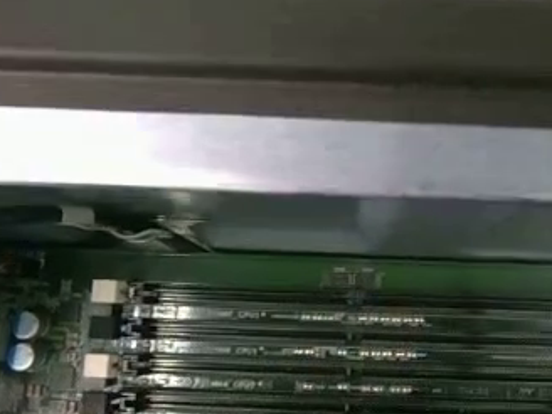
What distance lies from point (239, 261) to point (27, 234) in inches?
2.42

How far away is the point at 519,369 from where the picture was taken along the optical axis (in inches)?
7.69

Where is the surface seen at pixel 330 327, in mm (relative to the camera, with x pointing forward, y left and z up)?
(204, -17, -37)

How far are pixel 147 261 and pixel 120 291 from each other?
0.064 feet

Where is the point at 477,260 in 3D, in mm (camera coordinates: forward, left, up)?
(198, -61, -16)

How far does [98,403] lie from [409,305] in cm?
9.3

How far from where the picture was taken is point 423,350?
0.654 ft

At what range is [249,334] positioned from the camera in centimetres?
20.6

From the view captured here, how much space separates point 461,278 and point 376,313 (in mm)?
29

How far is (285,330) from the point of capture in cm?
20.5

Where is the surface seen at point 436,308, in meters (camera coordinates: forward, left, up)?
(0.201, -0.049, -0.031)

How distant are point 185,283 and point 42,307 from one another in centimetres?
4.5

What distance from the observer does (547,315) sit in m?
0.20

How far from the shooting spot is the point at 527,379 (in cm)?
19.5

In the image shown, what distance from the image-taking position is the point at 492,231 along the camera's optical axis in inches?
6.06

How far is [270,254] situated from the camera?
206 mm

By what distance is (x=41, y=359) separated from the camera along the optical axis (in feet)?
0.69
